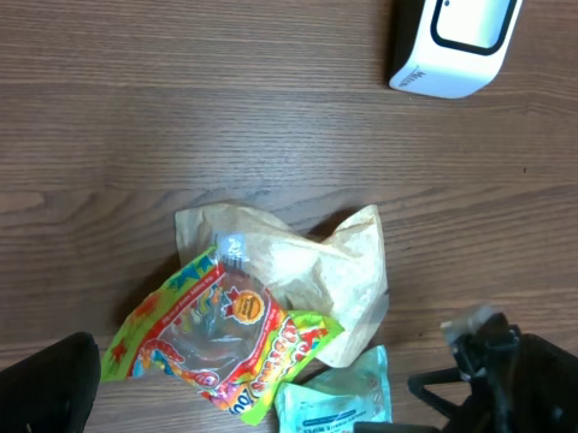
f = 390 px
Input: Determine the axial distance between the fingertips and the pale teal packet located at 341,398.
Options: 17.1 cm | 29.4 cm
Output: 17.1 cm
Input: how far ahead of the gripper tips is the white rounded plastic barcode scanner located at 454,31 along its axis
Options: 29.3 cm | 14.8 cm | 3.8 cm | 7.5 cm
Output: 29.3 cm
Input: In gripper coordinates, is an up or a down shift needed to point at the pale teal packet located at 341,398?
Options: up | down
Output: down
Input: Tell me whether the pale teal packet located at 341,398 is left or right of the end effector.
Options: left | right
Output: right
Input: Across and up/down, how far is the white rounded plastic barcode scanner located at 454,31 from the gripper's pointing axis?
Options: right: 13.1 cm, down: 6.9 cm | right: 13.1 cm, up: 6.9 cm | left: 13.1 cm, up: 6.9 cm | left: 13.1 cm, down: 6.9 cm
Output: right: 13.1 cm, up: 6.9 cm
